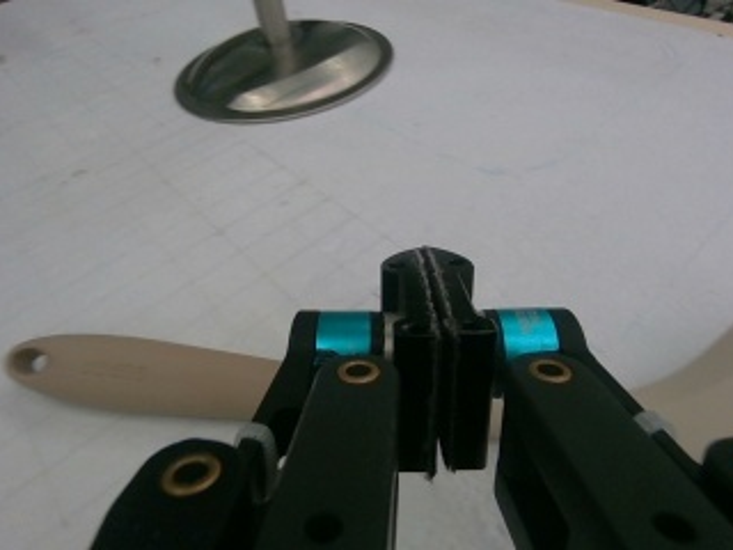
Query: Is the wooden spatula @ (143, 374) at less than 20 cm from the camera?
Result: Yes
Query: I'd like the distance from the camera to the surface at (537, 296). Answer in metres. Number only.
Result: 0.176
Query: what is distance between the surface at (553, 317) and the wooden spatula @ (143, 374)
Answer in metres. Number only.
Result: 0.127
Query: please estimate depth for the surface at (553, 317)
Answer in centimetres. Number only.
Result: 8.0
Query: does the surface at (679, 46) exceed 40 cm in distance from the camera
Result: No
